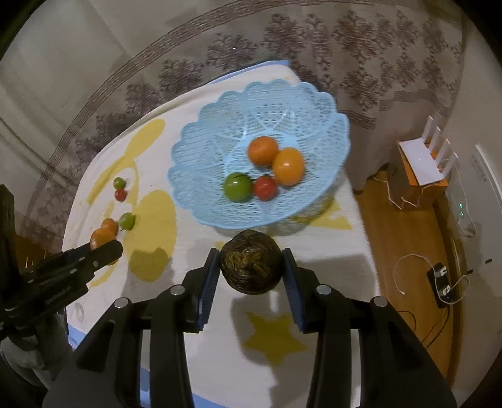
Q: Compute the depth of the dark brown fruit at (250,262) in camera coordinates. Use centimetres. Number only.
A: 10.4
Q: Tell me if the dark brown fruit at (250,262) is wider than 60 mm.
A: No
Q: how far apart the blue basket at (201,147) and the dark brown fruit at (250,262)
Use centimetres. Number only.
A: 20.6
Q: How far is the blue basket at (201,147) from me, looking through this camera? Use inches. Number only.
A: 10.3
